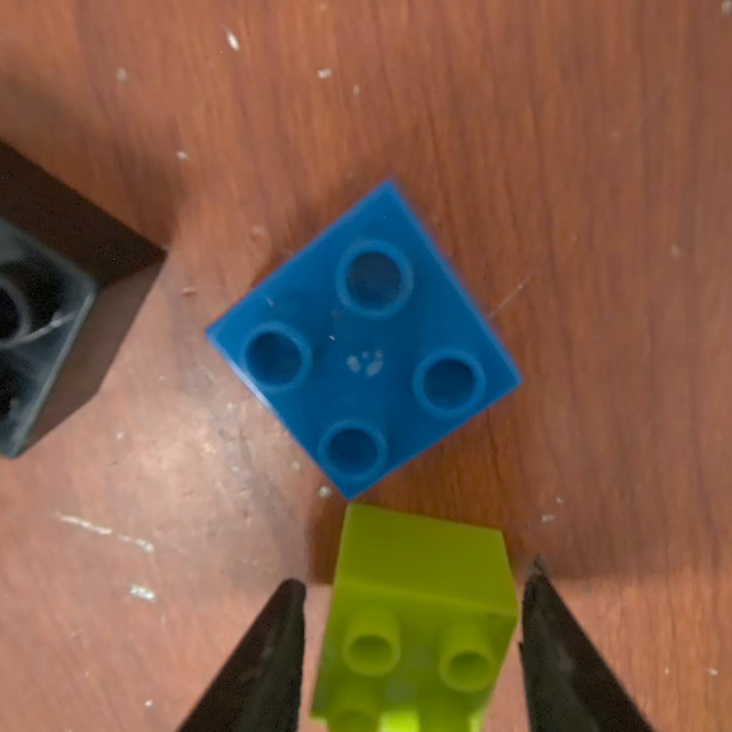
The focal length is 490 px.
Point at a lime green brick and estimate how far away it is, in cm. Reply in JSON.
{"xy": [421, 627], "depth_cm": 7.8}
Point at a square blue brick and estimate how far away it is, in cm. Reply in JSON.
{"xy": [364, 341], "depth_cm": 7.0}
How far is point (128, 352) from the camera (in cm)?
8.2
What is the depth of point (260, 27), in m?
0.07
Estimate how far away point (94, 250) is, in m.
0.07
